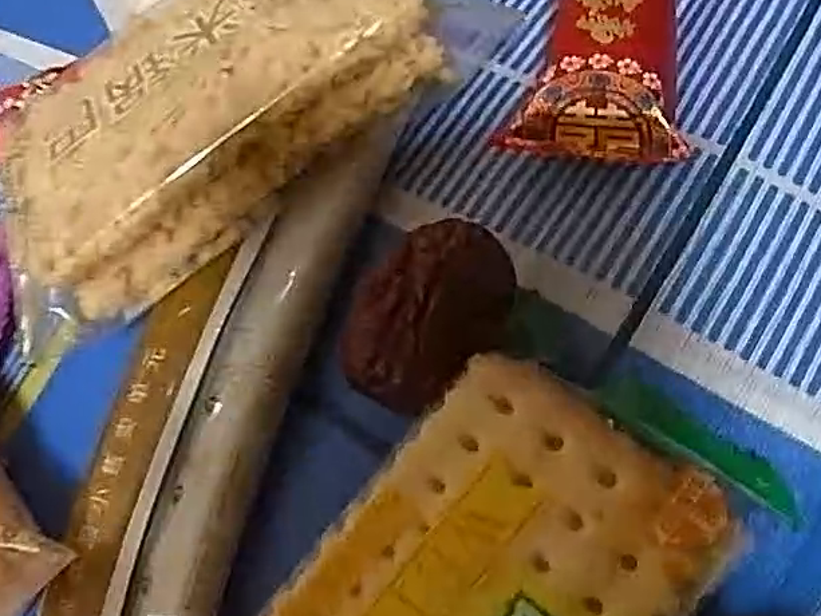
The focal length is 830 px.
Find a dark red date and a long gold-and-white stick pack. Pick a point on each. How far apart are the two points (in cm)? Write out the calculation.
Dark red date: at (429, 310), depth: about 13.0 cm
Long gold-and-white stick pack: at (233, 411), depth: about 14.4 cm
Difference across the image: about 3.9 cm
Depth difference = 14.4 - 13.0 = 1.4 cm
Total distance = sqrt(difference across the image^2 + depth difference^2) = sqrt(3.9^2 + 1.4^2) = 4.1 cm
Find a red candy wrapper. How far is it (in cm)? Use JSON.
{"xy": [610, 23], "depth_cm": 14.1}
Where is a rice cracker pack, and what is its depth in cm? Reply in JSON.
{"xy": [218, 102], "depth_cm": 14.4}
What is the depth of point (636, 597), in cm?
10.8
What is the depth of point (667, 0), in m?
0.148
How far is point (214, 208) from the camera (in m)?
0.150
